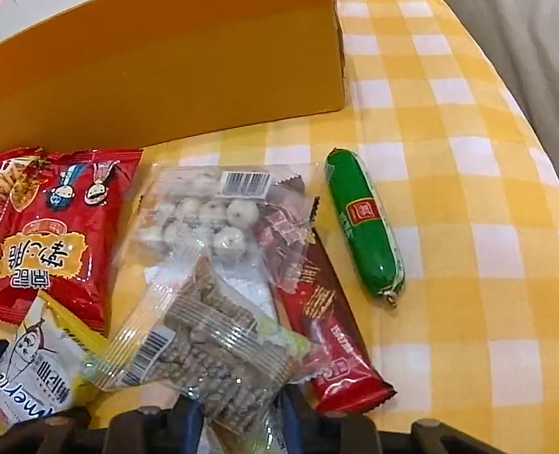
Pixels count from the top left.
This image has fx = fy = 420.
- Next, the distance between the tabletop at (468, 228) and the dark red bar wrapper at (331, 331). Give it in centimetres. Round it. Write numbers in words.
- ten centimetres
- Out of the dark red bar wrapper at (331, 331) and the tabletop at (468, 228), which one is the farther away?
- the tabletop
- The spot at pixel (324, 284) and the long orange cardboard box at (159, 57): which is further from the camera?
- the long orange cardboard box at (159, 57)
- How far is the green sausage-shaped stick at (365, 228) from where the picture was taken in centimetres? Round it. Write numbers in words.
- twenty centimetres
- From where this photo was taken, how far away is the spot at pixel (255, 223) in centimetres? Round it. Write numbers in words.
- twenty-one centimetres
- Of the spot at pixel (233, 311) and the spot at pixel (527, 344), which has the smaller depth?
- the spot at pixel (233, 311)
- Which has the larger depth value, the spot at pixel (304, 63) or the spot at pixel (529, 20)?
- the spot at pixel (529, 20)
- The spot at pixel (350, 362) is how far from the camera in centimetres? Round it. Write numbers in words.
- seventeen centimetres
